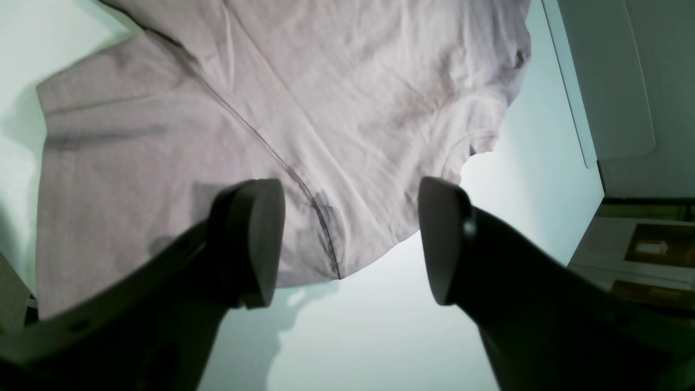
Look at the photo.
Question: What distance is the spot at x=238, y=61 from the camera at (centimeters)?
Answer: 23.7

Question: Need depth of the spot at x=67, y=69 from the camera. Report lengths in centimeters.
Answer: 18.0

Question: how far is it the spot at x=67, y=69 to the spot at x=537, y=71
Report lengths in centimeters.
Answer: 62.5

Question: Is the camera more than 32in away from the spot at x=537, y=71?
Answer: nope

